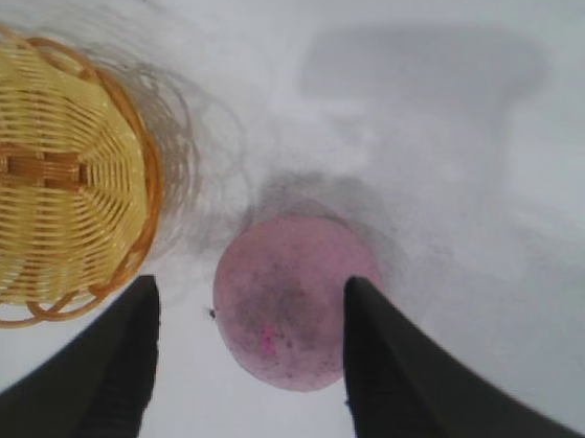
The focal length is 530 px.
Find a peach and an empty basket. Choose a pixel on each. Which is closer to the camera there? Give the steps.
Peach: at (294, 300), depth ≈ 17.4 cm
Empty basket: at (20, 171), depth ≈ 24.0 cm
Depths: 17.4 < 24.0
Closer to the camera: peach
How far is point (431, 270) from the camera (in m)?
0.208
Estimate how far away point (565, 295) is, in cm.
19.6
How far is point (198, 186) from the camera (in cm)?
23.2
